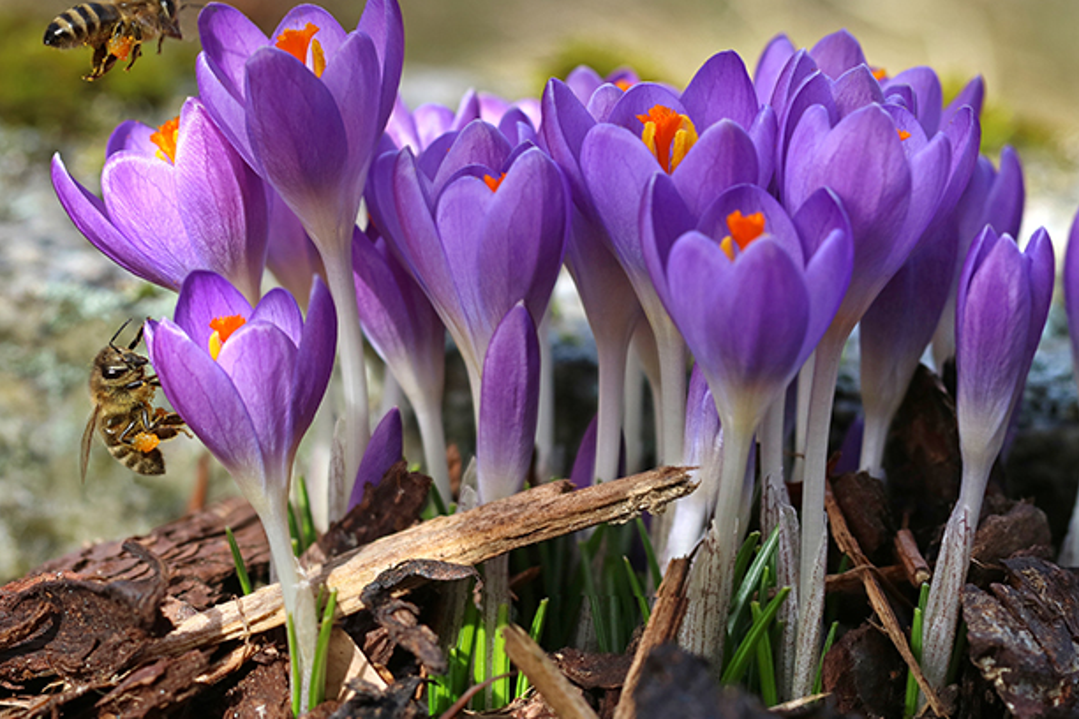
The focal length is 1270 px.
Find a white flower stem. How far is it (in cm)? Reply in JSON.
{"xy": [817, 511], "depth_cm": 16.6}
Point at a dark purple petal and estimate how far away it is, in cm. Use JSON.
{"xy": [219, 201], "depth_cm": 17.0}
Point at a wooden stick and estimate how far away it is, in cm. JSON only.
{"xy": [446, 547], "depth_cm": 16.7}
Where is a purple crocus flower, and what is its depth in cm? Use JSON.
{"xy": [884, 242], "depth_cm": 15.3}
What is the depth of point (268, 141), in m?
0.159
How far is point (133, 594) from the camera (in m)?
0.161
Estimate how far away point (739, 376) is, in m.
0.147
